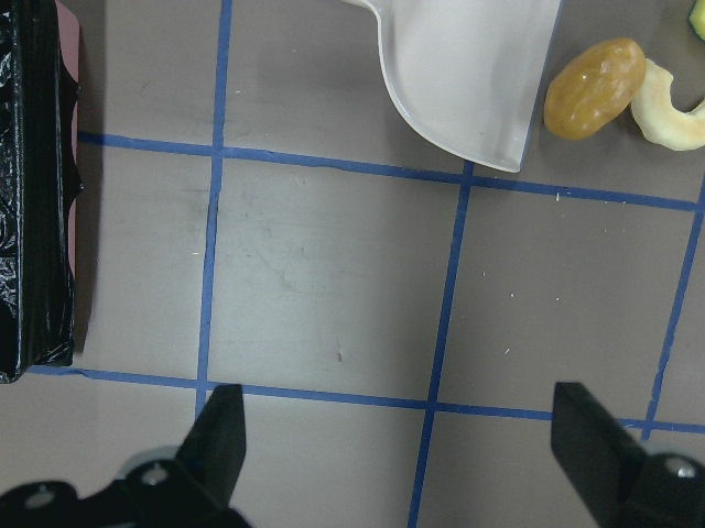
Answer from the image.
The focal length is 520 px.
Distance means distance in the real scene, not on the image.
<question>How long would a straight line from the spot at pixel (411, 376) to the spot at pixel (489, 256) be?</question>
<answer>Roughly 5.8 inches</answer>
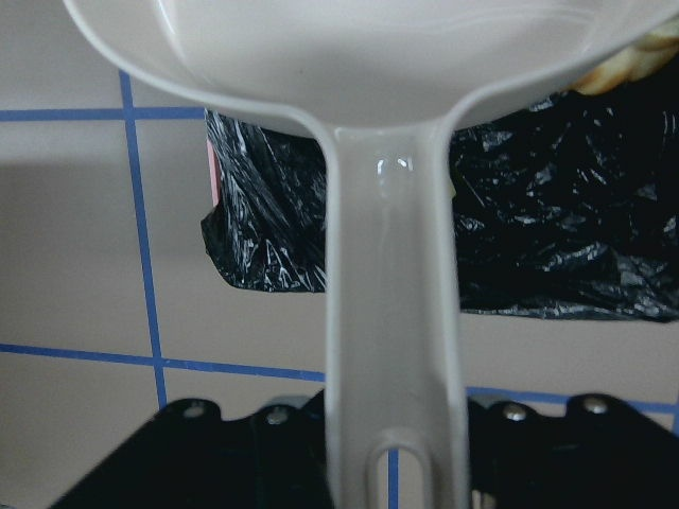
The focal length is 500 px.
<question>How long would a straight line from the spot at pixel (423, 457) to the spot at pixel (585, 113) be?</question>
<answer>Roughly 11.9 inches</answer>
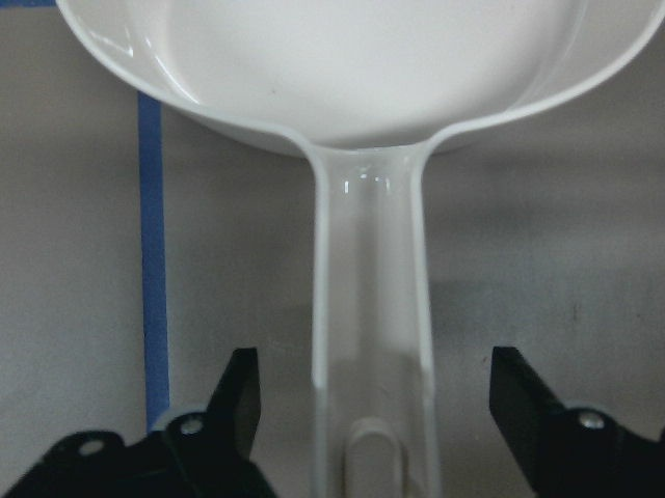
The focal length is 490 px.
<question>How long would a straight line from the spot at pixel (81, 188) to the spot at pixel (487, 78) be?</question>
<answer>Roughly 7.0 inches</answer>
